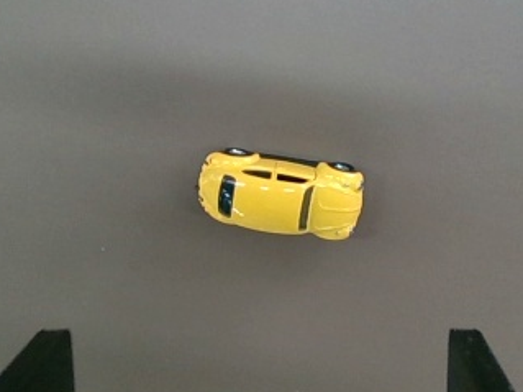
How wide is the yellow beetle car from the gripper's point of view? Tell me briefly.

The yellow beetle car has a width of 4.8 cm.

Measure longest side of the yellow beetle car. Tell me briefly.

Tip to tip, the yellow beetle car measures about 10.3 cm.

